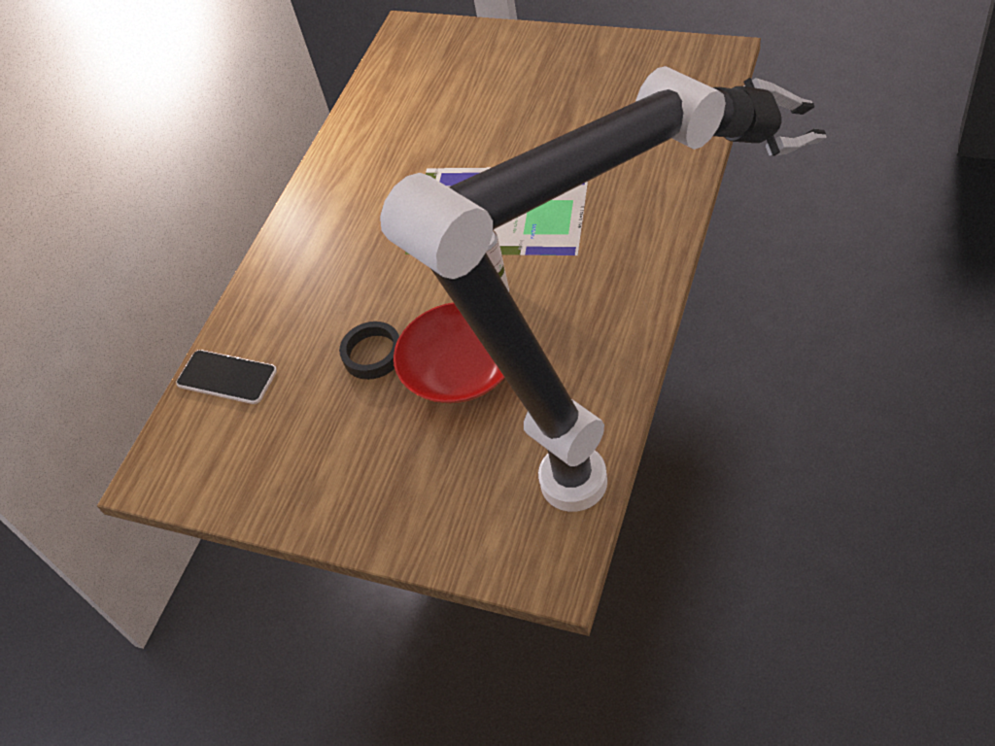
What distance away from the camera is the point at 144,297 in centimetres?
205.7

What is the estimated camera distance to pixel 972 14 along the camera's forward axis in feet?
9.958

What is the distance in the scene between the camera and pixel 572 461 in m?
1.400

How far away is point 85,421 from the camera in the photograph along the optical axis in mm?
1956

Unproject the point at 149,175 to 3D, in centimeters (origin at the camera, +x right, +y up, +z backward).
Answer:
(-64.6, 36.6, -200.9)

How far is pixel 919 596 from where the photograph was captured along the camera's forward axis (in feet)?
6.788

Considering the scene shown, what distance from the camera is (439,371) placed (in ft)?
5.525

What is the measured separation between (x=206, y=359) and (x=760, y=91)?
95.9 centimetres

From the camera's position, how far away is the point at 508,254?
5.954 ft

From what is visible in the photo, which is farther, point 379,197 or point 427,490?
point 379,197

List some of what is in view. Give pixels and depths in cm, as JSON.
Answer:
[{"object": "bowl", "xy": [444, 357], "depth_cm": 169.9}]

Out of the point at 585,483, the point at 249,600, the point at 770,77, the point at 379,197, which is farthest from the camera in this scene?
the point at 770,77

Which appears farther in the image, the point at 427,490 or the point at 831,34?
the point at 831,34

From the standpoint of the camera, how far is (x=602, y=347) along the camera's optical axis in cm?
166.9

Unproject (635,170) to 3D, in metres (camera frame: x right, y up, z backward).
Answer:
(0.241, 0.353, -1.887)

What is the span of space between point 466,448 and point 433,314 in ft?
0.781

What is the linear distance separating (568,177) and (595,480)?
523 millimetres

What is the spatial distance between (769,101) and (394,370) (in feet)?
2.278
